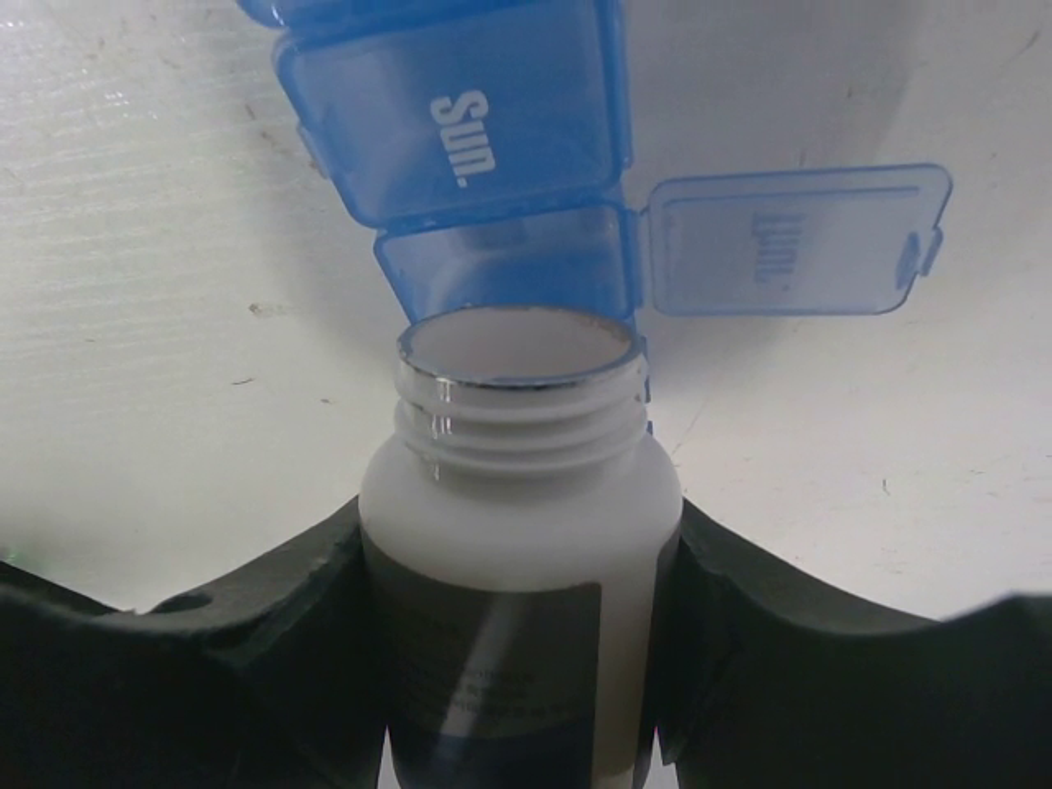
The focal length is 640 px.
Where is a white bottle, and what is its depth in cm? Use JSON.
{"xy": [520, 502], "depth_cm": 8.4}
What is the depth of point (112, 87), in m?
0.096
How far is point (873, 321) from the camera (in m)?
0.140
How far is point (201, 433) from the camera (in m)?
0.179
